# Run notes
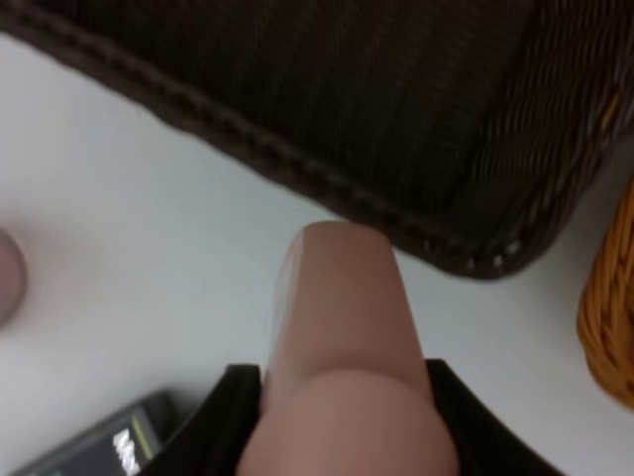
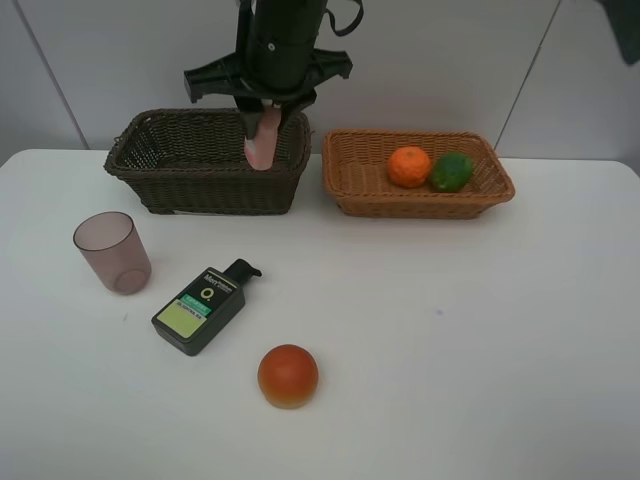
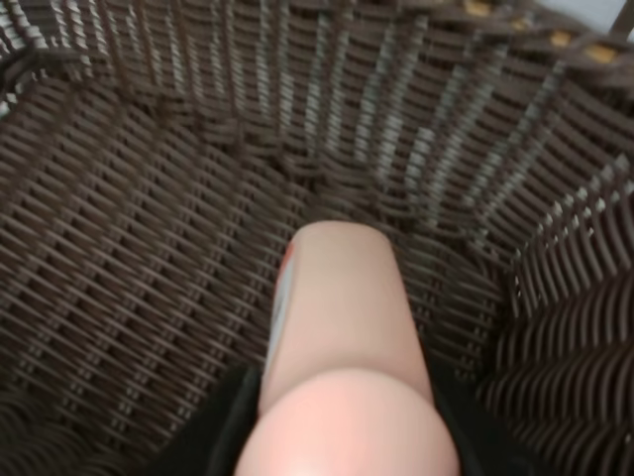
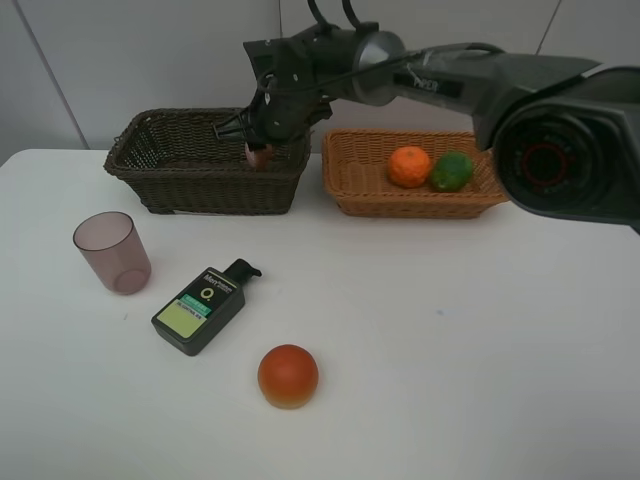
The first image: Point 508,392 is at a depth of 0.32 m.
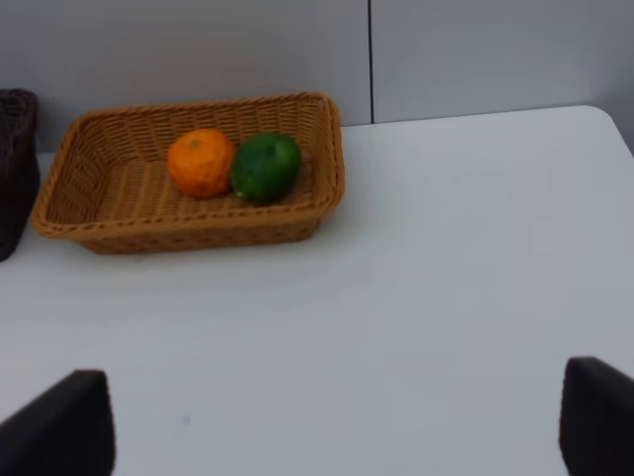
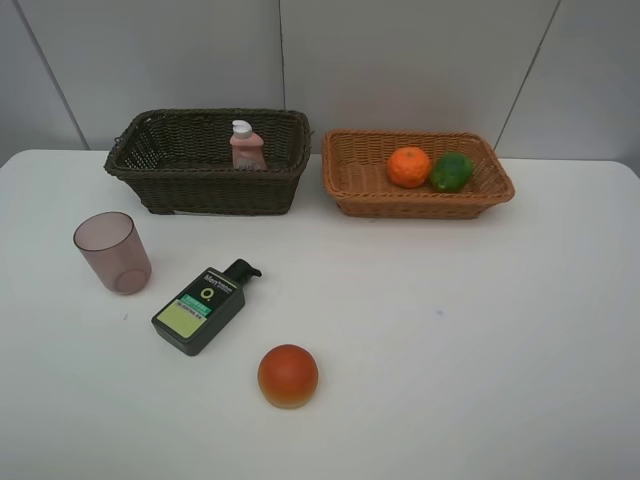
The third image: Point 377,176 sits 0.24 m from the camera.
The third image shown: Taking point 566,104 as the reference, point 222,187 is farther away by 0.07 m.
